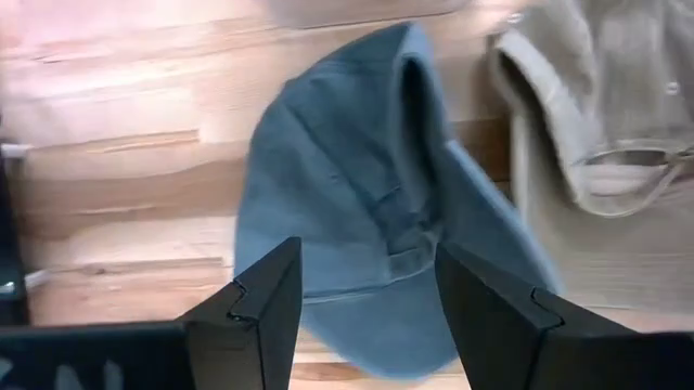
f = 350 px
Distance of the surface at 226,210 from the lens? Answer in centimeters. 27
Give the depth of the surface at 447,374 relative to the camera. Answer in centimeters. 27
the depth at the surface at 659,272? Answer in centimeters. 24
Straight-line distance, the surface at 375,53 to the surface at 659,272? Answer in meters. 0.25
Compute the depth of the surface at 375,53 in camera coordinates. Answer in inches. 9
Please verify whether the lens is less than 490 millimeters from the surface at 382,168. yes
